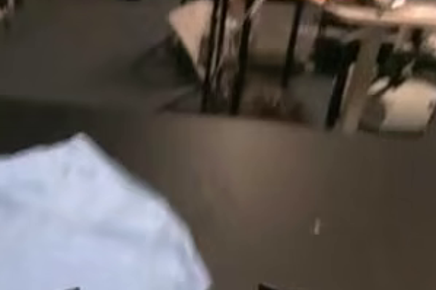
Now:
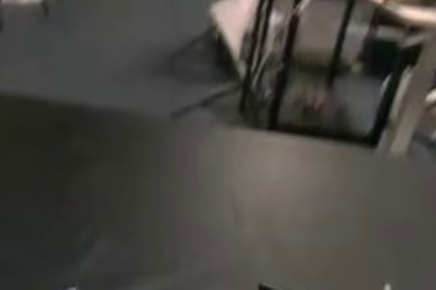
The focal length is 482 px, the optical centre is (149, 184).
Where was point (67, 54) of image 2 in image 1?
[31, 67]
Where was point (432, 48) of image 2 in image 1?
[370, 44]
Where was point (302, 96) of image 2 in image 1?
[260, 95]
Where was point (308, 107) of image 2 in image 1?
[266, 105]
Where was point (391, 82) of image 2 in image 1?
[339, 77]
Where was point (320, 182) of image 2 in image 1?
[265, 154]
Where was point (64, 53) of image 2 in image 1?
[28, 65]
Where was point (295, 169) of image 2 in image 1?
[245, 145]
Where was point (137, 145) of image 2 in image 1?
[111, 132]
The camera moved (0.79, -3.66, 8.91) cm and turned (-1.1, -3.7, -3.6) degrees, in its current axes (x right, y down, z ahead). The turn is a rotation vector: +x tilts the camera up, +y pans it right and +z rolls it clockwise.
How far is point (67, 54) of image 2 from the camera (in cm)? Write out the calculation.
Same point in image 1: (31, 67)
Lens distortion: small
Corrected for the turn = (31, 67) rotated by (1.1, 3.7, 3.6) degrees = (71, 53)
Parallax in x = 71 − 67 = 4 px, too small to triangulate
Depth by eye ≈ 326.7 cm
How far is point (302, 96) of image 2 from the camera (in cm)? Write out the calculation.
Same point in image 1: (260, 95)
Lens distortion: small
Corrected for the turn = (260, 95) rotated by (1.1, 3.7, 3.6) degrees = (300, 92)
Parallax in y = 92 − 96 = -4 px, too small to triangulate
Depth by eye ≈ 281.7 cm
